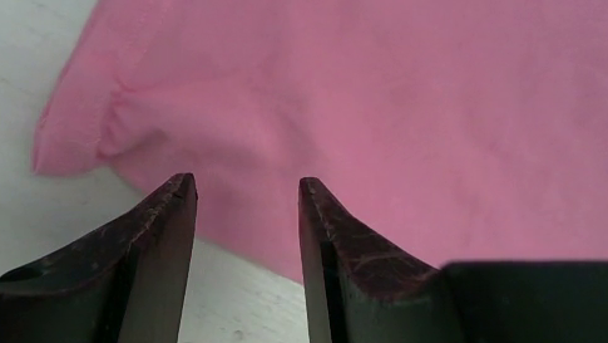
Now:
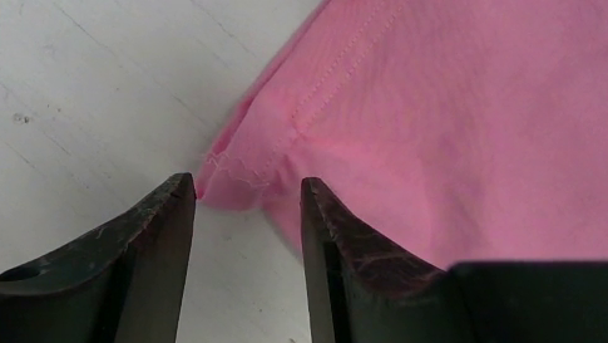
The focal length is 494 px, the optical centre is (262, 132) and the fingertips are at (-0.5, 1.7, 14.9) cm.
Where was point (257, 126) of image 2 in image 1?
[79, 87]
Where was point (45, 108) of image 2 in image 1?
out of view
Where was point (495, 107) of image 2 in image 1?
[303, 25]
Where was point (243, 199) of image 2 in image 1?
[78, 159]
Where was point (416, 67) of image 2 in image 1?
[222, 1]
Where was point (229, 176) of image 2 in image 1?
[56, 140]
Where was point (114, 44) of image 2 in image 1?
out of view
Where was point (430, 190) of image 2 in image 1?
[262, 115]
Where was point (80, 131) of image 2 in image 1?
out of view
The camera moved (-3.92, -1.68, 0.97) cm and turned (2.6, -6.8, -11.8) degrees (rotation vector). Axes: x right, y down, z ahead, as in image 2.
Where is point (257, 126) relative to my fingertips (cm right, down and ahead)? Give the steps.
In image 1: (79, 87)
Lens distortion: small
Corrected for the turn = (79, 87) rotated by (-2.6, 6.8, 11.8) degrees = (154, 81)
Parallax in x = 154 - 257 = -103 px
Pixels from centre = 154 - 262 = -108 px
Depth = (focal length × move right - pixels from centre × move ahead) / parallax = (494 × (-3.92) - (-108) × 0.97) / (-103) = (-1936.48 - (-104.76)) / (-103) = -1831.72 / (-103) = 17.8 cm
Right of the camera = (x - centre x) × depth / focal length = (257 - 262) × 17.8 / 494 = -0.2 cm
Down from the camera = (y - centre y) × depth / focal length = (126 - 132) × 17.8 / 494 = -0.2 cm
From the fingertips = (right, down, depth) - fingertips = (-0.2, -0.2, 17.8) - (-0.5, 1.7, 14.9) = (0.3, -1.9, 2.9) cm
Between the fingers? no
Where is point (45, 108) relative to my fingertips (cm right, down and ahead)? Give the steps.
In image 1: out of view, so can't triangulate
Depth by eye ≈ 19.2 cm
Right of the camera = (x - centre x) × depth / focal length = (45 - 262) × 19.2 / 494 = -8.4 cm
Down from the camera = (y - centre y) × depth / focal length = (108 - 132) × 19.2 / 494 = -0.9 cm
From the fingertips = (right, down, depth) - fingertips = (-8.4, -0.9, 19.2) - (-0.5, 1.7, 14.9) = (-7.9, -2.6, 4.3) cm
Between the fingers? no
